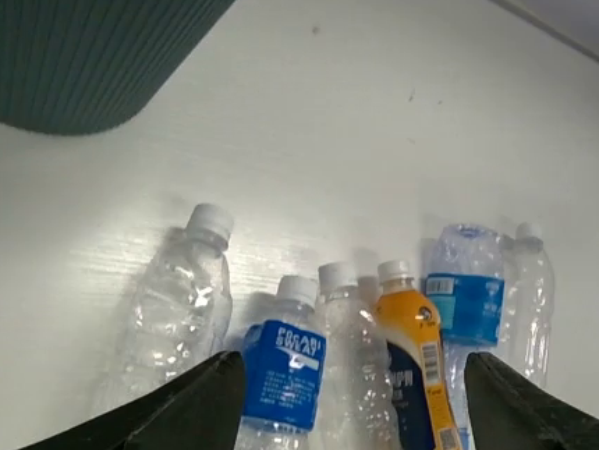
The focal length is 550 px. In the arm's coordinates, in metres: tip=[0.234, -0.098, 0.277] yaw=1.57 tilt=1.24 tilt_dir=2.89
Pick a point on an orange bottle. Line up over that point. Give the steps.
Orange bottle: at (408, 321)
Spot straight below the gripper: (126, 414)
Error right in the image ≈ 0.202 m
Error up in the image ≈ 0.080 m
Image right, in the arm's axes = (cos(yaw), sin(yaw)) = (cos(1.57), sin(1.57)) = (0.001, 1.000)
Image up, in the arm's axes = (-sin(yaw), cos(yaw)) = (-1.000, 0.001)
Move = error right × image right + error up × image up = 0.202 × (0.001, 1.000) + 0.080 × (-1.000, 0.001) = (-0.080, 0.202) m
Target = tip + move = (0.234, -0.098) + (-0.080, 0.202) = (0.154, 0.104) m
Distance to move = √((-0.080)² + 0.202²) = 0.217 m
Lined up to begin with (within 0.02 m)? 0.217 ≥ 0.02, so no
